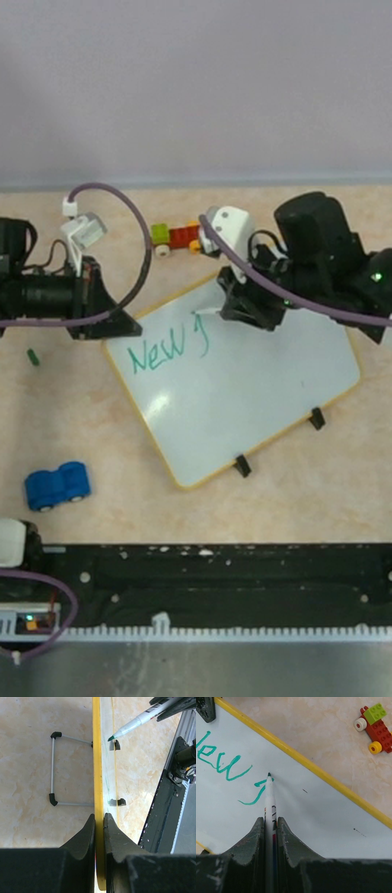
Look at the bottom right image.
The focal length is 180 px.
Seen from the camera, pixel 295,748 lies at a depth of 16 in.
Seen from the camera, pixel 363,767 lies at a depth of 17 in.
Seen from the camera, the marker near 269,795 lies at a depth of 6 in.
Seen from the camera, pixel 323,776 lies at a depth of 7 in.
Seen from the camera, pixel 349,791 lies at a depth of 7 in.
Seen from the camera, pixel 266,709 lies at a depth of 16 in.
